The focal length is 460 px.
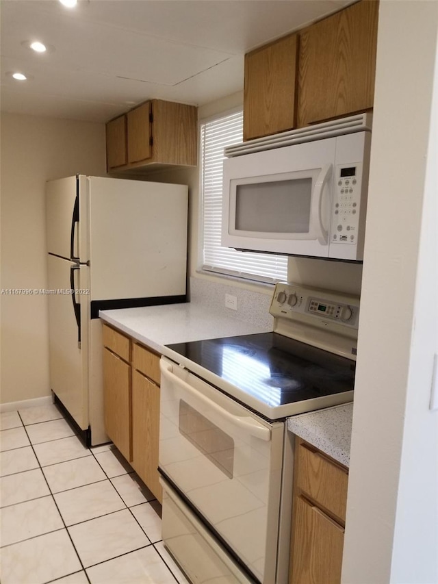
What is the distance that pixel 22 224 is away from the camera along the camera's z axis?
3.38 m

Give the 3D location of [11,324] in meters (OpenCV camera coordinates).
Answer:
(-1.56, 0.24, 3.43)

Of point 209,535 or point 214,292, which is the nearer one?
point 209,535

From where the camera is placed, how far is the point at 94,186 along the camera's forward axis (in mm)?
2705

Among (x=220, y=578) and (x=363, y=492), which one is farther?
(x=220, y=578)

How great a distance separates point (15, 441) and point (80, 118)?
2.33m

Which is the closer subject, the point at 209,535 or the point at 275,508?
the point at 275,508

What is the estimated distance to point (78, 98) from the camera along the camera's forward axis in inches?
111

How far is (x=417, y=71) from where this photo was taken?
82 cm

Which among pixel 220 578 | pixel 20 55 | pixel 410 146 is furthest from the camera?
pixel 20 55

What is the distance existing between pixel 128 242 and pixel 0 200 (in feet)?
3.71

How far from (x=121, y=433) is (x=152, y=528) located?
0.62 meters

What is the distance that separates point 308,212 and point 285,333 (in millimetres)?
748

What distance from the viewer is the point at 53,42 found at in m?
1.96

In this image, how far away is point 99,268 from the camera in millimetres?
2803

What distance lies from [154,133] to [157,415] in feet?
5.43

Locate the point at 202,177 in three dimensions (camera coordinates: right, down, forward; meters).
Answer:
(-0.11, -0.75, 3.00)

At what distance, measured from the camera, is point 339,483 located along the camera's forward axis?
1.24 m

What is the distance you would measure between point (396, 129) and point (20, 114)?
3.12 m

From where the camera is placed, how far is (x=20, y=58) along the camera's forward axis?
7.08 ft

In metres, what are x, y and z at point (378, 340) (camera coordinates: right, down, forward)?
(0.32, 0.10, 0.92)

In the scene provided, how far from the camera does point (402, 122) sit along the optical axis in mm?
854

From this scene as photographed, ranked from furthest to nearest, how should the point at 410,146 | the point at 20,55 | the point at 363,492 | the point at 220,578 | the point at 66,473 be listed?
the point at 66,473
the point at 20,55
the point at 220,578
the point at 363,492
the point at 410,146
